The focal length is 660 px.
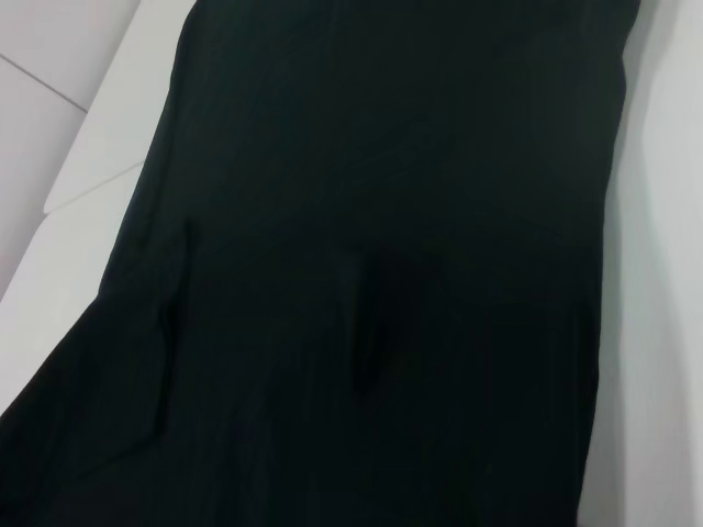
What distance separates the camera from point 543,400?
254mm

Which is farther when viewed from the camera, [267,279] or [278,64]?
[278,64]

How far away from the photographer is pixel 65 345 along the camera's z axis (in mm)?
543

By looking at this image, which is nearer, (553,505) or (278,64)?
(553,505)

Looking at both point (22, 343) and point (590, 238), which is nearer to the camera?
point (590, 238)

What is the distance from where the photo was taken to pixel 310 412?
0.314 m

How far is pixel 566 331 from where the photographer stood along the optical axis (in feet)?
0.862

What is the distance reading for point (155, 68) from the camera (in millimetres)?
800

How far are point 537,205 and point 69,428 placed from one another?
1.208 feet

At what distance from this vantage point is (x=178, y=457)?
37.1cm

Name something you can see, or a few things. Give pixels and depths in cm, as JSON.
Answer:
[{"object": "shirt", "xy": [385, 276], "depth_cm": 32.6}]

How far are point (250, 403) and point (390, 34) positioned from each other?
25.5 cm

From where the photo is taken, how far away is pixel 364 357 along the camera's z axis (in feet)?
1.005

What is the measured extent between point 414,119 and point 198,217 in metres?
0.205

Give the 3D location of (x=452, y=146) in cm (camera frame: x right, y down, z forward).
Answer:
(4.8, -6.2, 34.2)

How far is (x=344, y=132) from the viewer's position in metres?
0.418

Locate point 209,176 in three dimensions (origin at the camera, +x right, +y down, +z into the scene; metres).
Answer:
(-0.118, -0.072, 0.529)

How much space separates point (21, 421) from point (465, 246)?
401 millimetres
